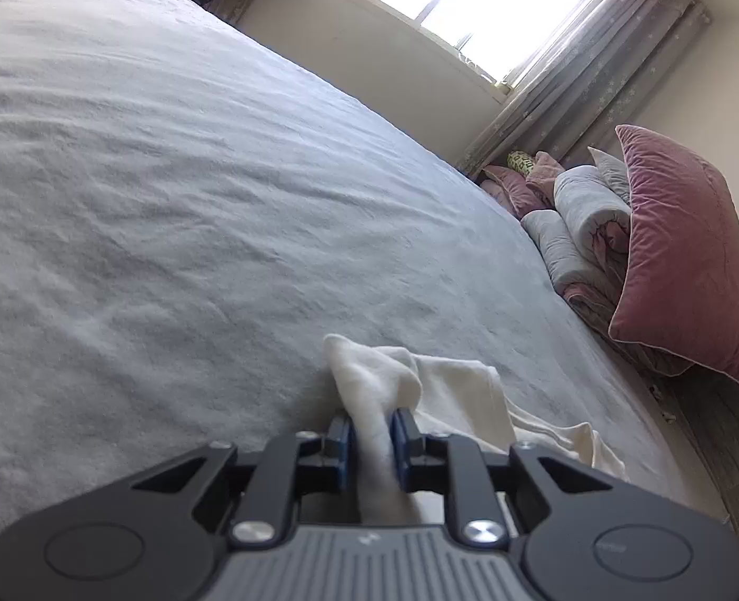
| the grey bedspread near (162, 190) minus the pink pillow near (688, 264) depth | -378 millimeters |
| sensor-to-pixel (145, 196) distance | 189 millimeters |
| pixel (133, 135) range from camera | 222 millimeters |
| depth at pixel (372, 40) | 1883 millimeters |
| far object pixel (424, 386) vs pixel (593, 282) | Pixel (593, 282) |
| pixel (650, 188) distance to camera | 687 millimeters |
